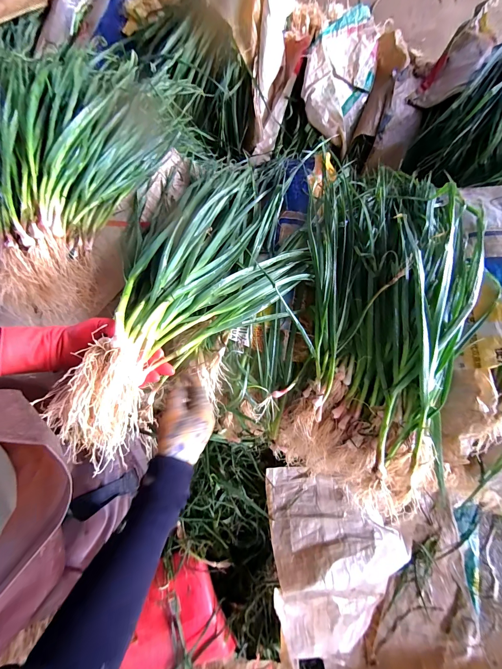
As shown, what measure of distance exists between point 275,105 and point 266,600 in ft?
5.337

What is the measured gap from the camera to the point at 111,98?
1.985ft

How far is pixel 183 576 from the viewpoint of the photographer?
0.933m

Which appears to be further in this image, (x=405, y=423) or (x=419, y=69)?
(x=419, y=69)

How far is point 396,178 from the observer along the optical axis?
2.190 feet

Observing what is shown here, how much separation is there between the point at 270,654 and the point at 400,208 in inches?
59.99

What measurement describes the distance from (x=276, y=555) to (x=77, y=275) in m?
0.965

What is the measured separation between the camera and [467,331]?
0.518m

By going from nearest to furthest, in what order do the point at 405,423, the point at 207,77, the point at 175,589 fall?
the point at 405,423 → the point at 207,77 → the point at 175,589

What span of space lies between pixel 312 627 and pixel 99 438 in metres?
1.095

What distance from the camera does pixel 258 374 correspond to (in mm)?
553

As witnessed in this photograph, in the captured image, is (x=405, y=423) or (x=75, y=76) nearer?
(x=405, y=423)

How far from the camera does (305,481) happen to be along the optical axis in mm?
954

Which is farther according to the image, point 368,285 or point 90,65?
point 90,65

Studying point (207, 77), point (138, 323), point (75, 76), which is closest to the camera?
point (138, 323)

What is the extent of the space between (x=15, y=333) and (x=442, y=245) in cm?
68.7

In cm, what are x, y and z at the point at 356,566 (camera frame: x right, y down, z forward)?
(34.2, 74.9, 88.3)

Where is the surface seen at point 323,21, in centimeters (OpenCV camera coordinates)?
(24.1, -104.7, 91.5)

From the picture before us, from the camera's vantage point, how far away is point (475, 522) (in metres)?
1.105

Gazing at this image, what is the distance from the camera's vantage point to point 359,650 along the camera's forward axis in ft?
3.377

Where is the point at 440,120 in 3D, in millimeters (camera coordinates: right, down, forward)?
(514, -581, 743)

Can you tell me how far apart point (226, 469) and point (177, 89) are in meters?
1.170

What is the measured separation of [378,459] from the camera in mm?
468
